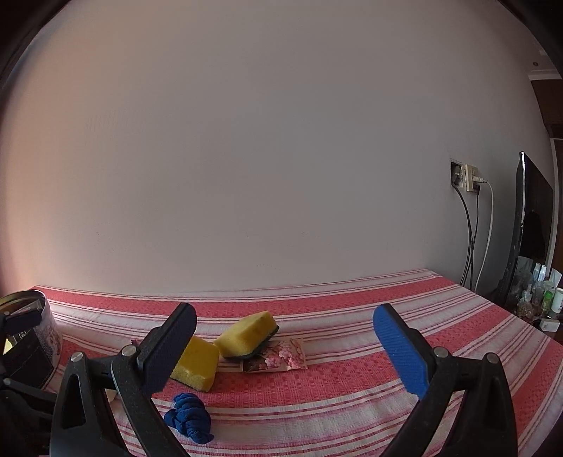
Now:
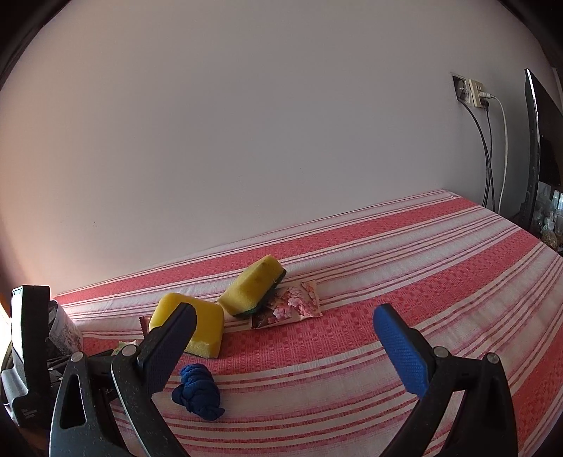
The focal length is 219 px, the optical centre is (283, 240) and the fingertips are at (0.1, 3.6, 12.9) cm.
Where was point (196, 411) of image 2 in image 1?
[189, 434]
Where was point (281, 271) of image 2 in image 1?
[275, 326]
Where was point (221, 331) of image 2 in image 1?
[215, 369]
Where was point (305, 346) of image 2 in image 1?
[290, 392]
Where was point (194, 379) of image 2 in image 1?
[188, 406]
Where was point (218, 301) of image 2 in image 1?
[214, 343]
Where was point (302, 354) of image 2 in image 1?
[286, 398]
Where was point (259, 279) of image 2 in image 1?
[257, 329]
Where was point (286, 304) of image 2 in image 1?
[277, 355]
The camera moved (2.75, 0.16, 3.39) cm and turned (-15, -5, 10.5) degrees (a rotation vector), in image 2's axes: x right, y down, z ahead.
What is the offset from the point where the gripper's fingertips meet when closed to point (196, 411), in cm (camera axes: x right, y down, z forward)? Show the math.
Match in image 1: (189, 434)
Lens distortion: too large to triangulate
Depth ≈ 11.5 cm
Right of the camera ≈ -6.4 cm
Down from the camera ≈ 12.7 cm
Offset = (right, down, depth) - fingertips = (-6.4, 12.7, 11.5) - (0.1, 3.6, 12.9) = (-6.5, 9.1, -1.4) cm
Between the fingers? no
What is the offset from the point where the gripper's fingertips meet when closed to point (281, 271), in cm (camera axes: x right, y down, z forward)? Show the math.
Match in image 1: (275, 326)
Lens distortion: small
With the camera's turn undone = (275, 326) rotated by (15, 5, -10.5) degrees = (304, 263)
Disparity in x = 304 - 281 = 23 px
Pixels from centre = 304 - 283 = 21 px
Depth = (focal length * move right - pixels from centre * move ahead) / disparity = (219 * 2.75 - 21 * 3.39) / 23 = (602.25 - 71.19) / 23 = 531.06 / 23 = 23.1 cm
Right of the camera = (x - centre x) * depth / focal length = (281 - 283) * 23.1 / 219 = -0.2 cm
Down from the camera = (y - centre y) * depth / focal length = (271 - 240) * 23.1 / 219 = 3.3 cm
Offset = (right, down, depth) - fingertips = (-0.2, 3.3, 23.1) - (0.1, 3.6, 12.9) = (-0.3, -0.3, 10.2) cm
Between the fingers? no
